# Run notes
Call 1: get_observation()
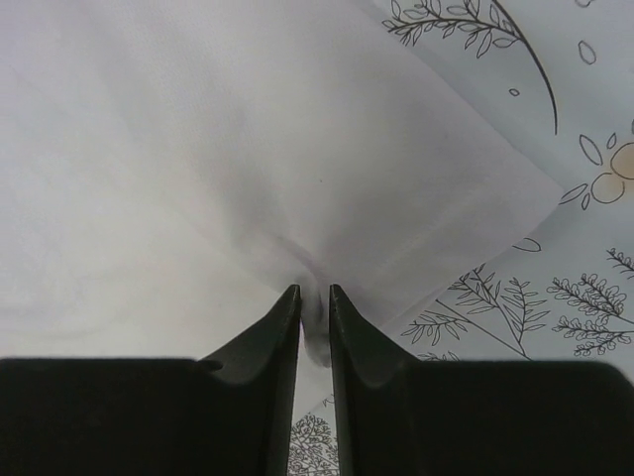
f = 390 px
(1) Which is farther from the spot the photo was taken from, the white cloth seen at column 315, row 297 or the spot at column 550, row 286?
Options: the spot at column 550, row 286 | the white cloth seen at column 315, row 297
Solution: the white cloth seen at column 315, row 297
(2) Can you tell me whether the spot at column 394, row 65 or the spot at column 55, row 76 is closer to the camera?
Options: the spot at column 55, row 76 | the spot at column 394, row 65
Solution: the spot at column 394, row 65
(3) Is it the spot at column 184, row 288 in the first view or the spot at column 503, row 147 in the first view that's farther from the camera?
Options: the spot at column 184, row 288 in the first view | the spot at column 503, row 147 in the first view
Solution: the spot at column 184, row 288 in the first view
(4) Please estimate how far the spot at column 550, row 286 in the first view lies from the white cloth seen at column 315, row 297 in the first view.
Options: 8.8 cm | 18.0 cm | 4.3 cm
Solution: 8.8 cm
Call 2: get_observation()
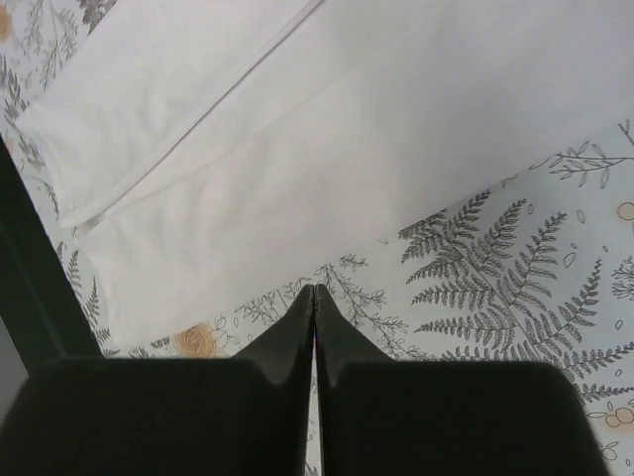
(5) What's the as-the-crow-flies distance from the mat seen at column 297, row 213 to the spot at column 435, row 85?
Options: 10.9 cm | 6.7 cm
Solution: 10.9 cm
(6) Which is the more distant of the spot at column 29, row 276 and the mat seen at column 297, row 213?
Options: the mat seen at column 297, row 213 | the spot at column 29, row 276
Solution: the spot at column 29, row 276
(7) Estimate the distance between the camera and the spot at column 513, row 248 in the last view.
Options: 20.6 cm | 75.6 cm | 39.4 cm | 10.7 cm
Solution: 20.6 cm
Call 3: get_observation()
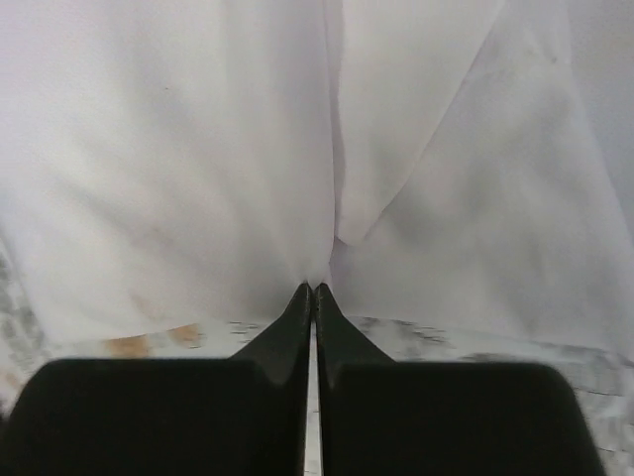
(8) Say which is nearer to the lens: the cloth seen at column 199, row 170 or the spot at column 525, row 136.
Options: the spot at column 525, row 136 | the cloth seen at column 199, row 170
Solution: the spot at column 525, row 136
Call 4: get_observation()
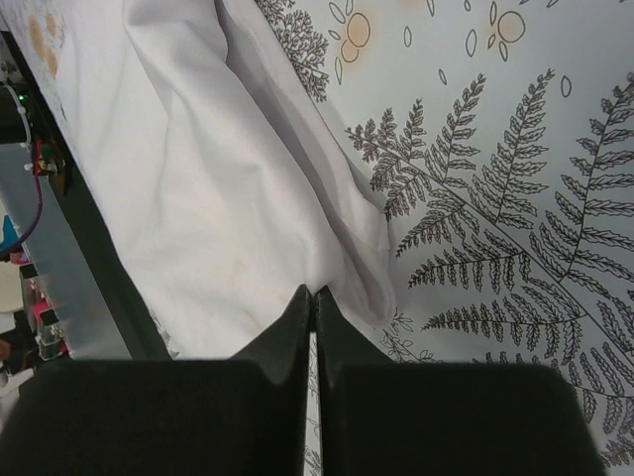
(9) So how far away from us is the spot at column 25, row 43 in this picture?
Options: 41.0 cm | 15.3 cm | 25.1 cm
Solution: 41.0 cm
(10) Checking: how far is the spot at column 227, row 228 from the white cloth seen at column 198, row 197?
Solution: 2.2 cm
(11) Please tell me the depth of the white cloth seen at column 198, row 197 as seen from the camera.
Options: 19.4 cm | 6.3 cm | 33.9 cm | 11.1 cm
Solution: 19.4 cm
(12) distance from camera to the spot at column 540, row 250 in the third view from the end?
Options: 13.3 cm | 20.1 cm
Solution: 20.1 cm
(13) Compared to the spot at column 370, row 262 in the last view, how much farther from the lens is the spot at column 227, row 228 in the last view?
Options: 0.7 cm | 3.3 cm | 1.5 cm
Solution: 3.3 cm
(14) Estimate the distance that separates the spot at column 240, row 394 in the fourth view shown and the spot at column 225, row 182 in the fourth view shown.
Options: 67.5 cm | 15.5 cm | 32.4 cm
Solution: 15.5 cm
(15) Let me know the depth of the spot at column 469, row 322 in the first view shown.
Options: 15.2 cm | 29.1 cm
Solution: 15.2 cm
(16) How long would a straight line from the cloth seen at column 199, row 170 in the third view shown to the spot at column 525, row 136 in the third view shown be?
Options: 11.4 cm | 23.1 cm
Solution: 11.4 cm
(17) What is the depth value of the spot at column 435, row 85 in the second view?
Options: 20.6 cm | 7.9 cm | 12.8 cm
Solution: 20.6 cm
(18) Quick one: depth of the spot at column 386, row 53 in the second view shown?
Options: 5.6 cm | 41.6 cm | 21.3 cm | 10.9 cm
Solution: 21.3 cm
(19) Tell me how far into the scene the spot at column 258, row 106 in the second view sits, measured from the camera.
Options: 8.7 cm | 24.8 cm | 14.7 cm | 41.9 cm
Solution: 24.8 cm
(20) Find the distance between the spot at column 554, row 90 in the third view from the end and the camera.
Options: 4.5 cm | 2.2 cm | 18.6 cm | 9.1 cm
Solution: 18.6 cm
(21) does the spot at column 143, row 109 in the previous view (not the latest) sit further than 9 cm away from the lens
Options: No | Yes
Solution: Yes
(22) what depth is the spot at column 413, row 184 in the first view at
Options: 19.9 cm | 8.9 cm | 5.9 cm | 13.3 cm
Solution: 13.3 cm
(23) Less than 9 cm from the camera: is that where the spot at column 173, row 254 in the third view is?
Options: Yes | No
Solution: No
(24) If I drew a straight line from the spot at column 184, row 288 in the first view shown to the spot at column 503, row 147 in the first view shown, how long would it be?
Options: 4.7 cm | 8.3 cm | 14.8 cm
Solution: 14.8 cm
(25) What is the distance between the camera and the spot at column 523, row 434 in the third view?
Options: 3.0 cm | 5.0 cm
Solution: 3.0 cm
